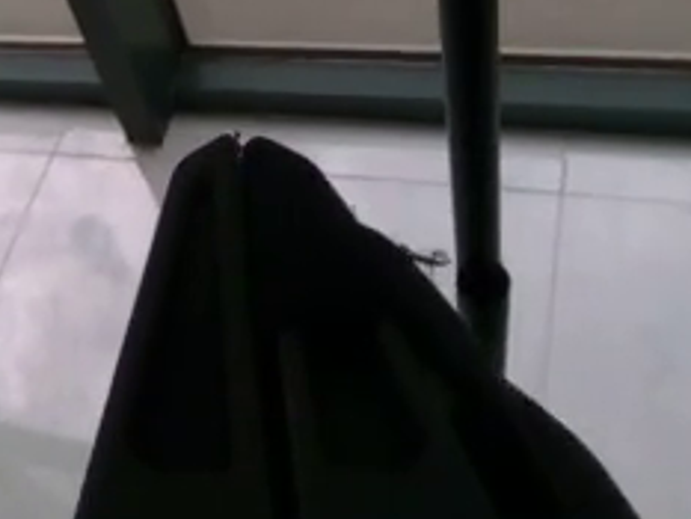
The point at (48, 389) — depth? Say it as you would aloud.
one hundred twenty-five centimetres
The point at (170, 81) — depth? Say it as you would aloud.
one hundred forty-six centimetres
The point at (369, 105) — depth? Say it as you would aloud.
one hundred forty-one centimetres
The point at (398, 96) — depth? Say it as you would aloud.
one hundred forty centimetres
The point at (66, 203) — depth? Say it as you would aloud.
one hundred forty-one centimetres
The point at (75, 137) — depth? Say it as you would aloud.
one hundred forty-eight centimetres
